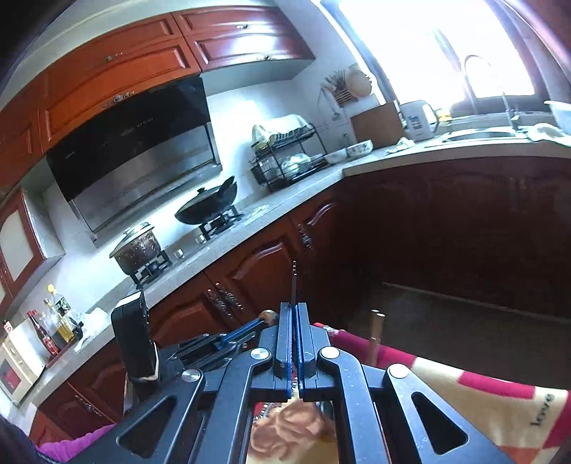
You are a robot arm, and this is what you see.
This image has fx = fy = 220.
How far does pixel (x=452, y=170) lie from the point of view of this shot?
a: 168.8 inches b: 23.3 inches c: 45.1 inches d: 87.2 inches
b
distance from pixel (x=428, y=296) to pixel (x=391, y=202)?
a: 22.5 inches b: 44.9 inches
a
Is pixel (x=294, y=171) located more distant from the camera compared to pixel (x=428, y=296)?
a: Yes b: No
a
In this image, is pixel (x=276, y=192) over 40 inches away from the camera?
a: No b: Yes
b
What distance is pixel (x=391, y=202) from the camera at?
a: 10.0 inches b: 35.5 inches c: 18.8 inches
b
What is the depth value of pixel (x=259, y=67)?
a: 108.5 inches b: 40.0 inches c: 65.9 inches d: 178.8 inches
b
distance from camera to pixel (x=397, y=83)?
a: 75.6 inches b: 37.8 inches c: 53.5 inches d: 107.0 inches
b
